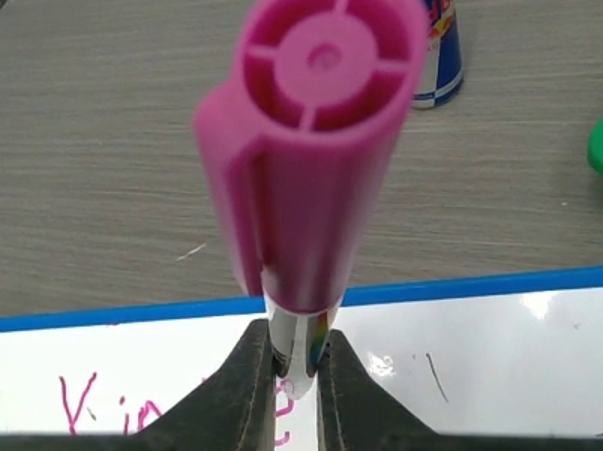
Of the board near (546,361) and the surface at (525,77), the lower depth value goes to the board near (546,361).
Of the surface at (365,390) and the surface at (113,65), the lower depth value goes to the surface at (365,390).
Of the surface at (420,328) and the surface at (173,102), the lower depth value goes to the surface at (420,328).
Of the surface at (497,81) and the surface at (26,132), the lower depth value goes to the surface at (497,81).
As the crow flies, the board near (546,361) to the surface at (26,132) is 55 centimetres.
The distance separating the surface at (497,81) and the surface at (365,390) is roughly 38 centimetres.
